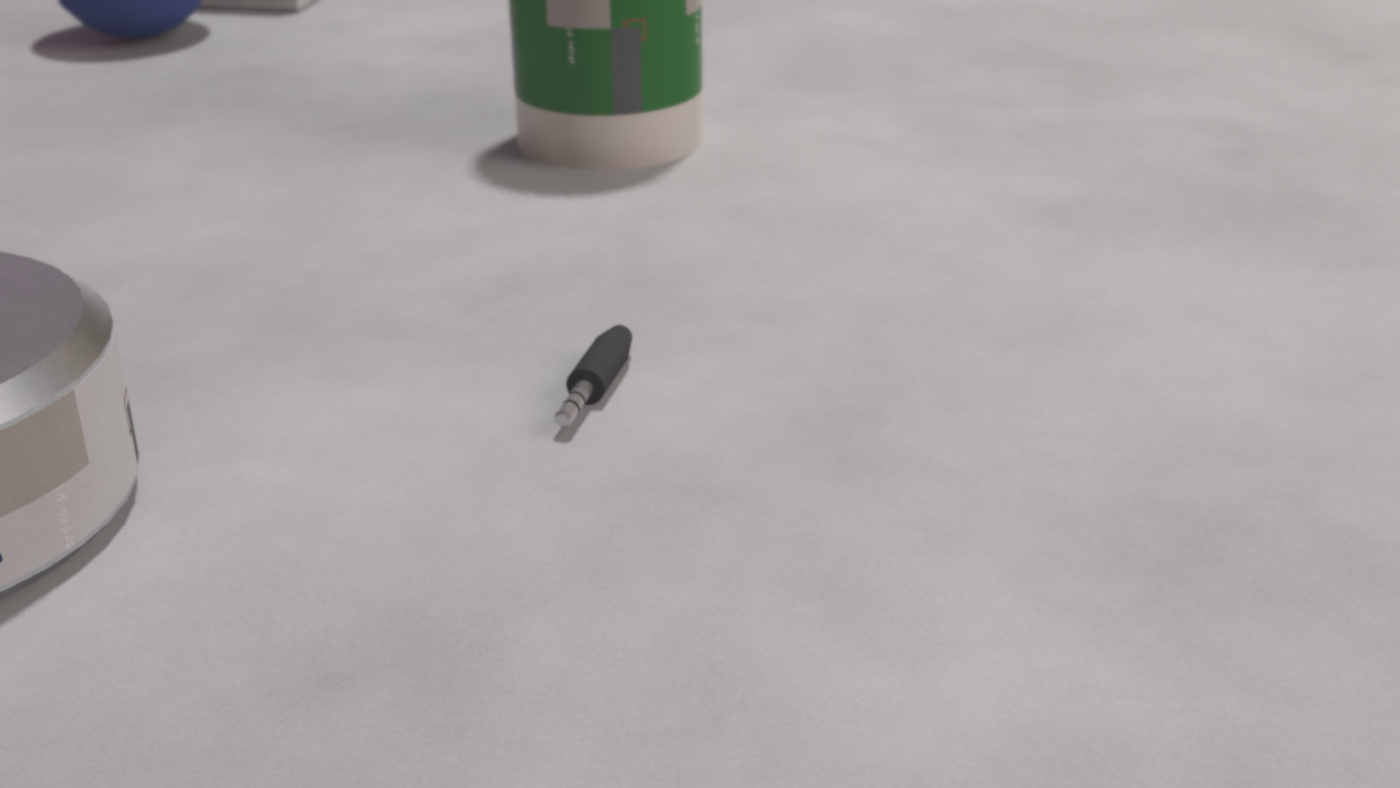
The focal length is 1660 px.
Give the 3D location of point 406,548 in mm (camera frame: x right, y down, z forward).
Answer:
(-49, 26, 277)

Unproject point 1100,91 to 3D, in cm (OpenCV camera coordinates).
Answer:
(12.1, -9.1, 50.0)

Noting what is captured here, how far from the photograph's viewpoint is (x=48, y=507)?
26.3 centimetres

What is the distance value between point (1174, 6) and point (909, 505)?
0.366 metres

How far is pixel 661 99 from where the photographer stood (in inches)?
17.27

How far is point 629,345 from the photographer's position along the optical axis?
0.335 metres

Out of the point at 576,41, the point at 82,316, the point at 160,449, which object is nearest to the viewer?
the point at 82,316

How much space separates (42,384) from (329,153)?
20.9cm

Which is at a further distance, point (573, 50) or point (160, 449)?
point (573, 50)

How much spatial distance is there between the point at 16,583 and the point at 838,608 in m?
0.129

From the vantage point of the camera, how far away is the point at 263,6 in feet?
1.963

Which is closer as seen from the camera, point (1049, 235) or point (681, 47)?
point (1049, 235)

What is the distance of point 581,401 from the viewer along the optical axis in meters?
0.313

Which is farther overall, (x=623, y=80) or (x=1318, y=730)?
(x=623, y=80)

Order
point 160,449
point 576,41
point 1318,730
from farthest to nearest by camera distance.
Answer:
point 576,41 → point 160,449 → point 1318,730

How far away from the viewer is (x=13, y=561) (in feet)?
0.852

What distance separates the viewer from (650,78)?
435 mm

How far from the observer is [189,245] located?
0.399m

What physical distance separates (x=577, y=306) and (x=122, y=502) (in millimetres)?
115

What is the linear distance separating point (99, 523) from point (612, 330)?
10.7cm

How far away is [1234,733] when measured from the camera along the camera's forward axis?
0.759ft

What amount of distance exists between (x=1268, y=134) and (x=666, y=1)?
173mm

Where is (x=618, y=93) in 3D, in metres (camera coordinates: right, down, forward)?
(-0.021, -0.078, 0.433)
